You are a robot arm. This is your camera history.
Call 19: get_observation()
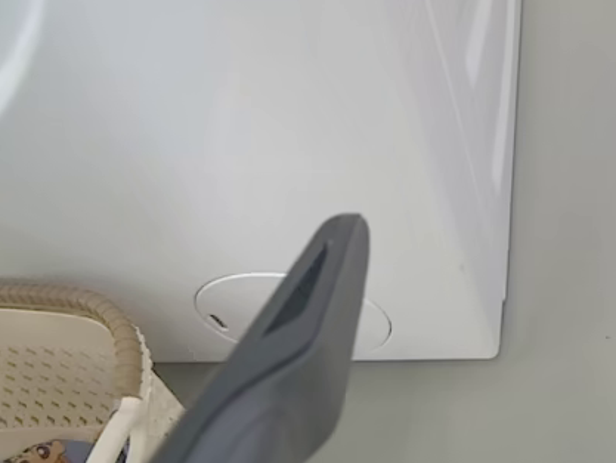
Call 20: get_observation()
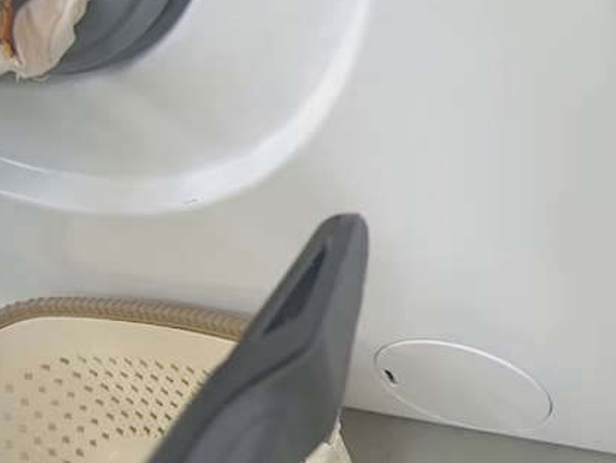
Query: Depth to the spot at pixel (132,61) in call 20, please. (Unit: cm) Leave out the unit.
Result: 34.9
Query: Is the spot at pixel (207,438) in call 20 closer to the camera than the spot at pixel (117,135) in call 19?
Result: yes
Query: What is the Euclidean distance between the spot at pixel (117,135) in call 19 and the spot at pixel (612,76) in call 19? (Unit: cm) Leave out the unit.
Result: 40.0
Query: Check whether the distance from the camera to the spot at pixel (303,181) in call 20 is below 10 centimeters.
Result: no
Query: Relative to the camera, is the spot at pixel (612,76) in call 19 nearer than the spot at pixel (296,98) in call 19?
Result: no
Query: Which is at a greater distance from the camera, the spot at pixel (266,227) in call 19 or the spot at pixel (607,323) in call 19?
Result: spot at pixel (607,323) in call 19
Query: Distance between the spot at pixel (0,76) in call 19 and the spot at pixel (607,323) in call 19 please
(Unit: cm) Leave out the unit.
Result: 35.1
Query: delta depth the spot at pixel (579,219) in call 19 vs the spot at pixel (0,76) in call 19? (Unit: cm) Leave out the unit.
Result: 17.5
